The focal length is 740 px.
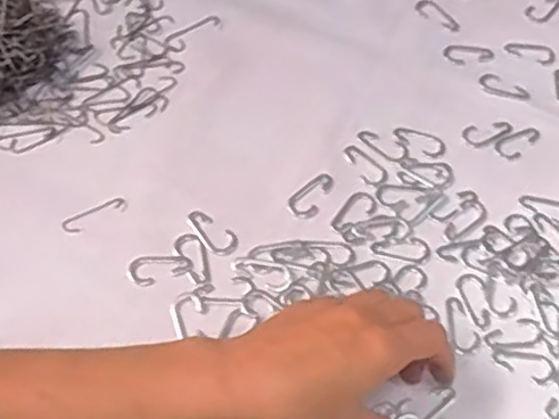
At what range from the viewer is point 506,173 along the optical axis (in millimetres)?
488

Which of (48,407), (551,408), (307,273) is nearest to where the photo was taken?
(48,407)

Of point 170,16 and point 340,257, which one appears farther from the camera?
point 170,16

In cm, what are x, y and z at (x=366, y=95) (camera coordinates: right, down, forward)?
(6.1, -8.0, 52.1)

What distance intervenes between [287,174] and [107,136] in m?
0.12

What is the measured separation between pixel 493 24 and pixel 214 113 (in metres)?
0.23

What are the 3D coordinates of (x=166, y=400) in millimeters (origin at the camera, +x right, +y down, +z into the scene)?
(-47, 80, 309)

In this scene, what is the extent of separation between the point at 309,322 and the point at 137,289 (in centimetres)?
13.5

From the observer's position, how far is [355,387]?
33.8cm

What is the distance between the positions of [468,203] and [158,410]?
0.26 m

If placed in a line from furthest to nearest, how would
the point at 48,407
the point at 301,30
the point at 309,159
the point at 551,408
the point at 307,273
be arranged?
the point at 301,30, the point at 309,159, the point at 307,273, the point at 551,408, the point at 48,407

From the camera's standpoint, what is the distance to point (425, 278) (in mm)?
445

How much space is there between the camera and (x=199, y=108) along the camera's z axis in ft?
1.68

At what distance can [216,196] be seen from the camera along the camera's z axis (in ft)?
1.55

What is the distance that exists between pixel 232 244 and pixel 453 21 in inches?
10.04

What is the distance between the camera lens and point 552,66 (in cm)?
54.1

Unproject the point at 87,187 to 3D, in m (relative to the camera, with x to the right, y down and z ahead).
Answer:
(-0.120, -0.013, 0.474)

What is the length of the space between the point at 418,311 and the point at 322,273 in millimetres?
79

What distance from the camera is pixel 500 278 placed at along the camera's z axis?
44.3 cm

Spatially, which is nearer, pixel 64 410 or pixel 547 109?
pixel 64 410

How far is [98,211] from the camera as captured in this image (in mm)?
466

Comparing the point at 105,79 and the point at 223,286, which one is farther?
the point at 105,79

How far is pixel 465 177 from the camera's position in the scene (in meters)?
0.49
